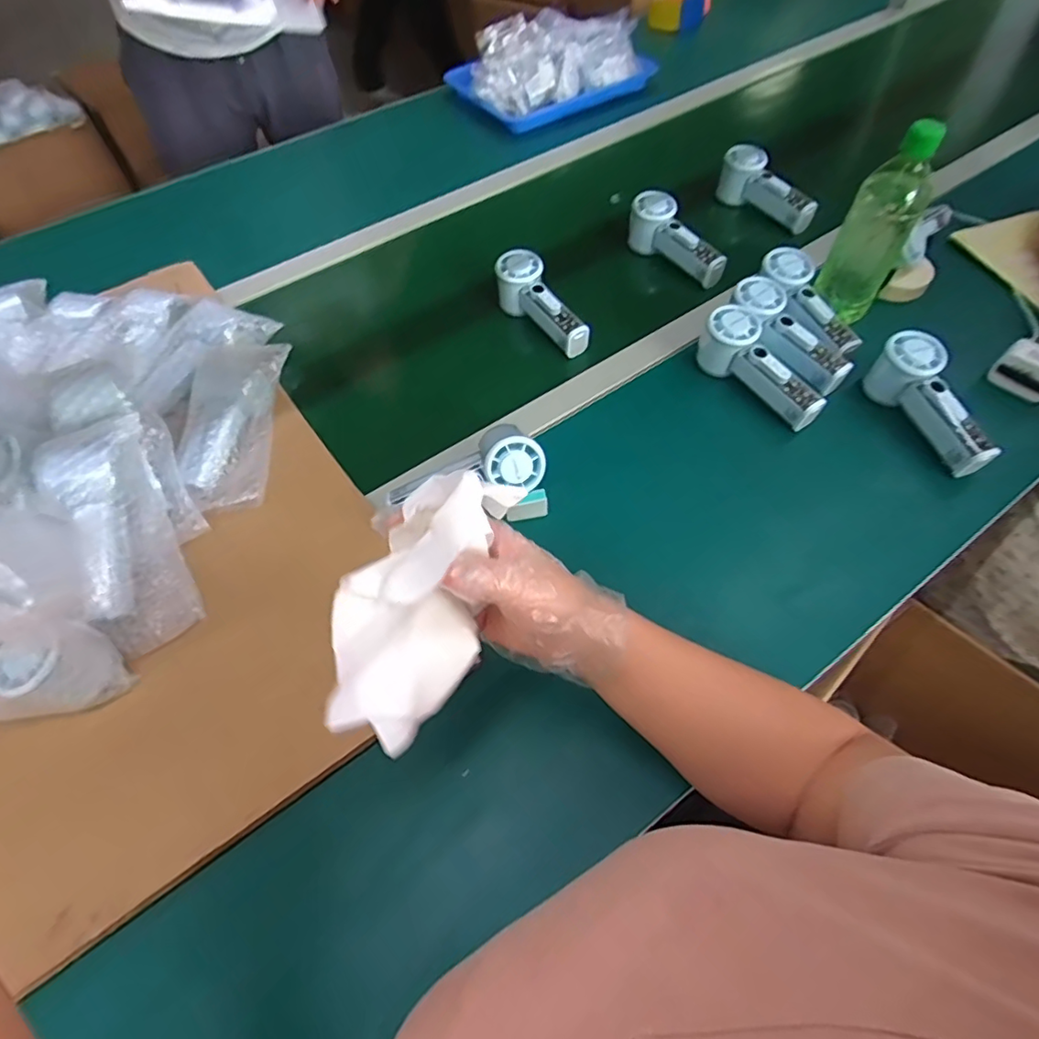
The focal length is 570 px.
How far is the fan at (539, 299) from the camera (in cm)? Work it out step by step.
Endpoints: (500, 255), (573, 358)
Actual size ≈ 15.3 cm
Size in pixels = √((573 - 500)² + (358 - 255)²) = 126 px
Distance from the camera = focal length · actual size / size in pixels = 570 · 15.3 / 126 = 69.2 cm
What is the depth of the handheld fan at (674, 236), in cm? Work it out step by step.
Endpoints: (630, 212), (726, 263)
Actual size ≈ 14.1 cm
Size in pixels = √((726 - 630)² + (263 - 212)²) = 109 px
Distance from the camera = focal length · actual size / size in pixels = 570 · 14.1 / 109 = 73.7 cm
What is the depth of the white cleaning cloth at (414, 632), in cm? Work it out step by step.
Endpoints: (473, 470), (390, 758)
Actual size ≈ 17.5 cm
Size in pixels = √((473 - 390)² + (758 - 470)²) = 300 px
Distance from the camera = focal length · actual size / size in pixels = 570 · 17.5 / 300 = 33.2 cm
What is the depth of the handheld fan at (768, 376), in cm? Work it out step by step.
Endpoints: (704, 327), (824, 407)
Actual size ≈ 15.5 cm
Size in pixels = √((824 - 704)² + (407 - 327)²) = 144 px
Distance from the camera = focal length · actual size / size in pixels = 570 · 15.5 / 144 = 61.4 cm
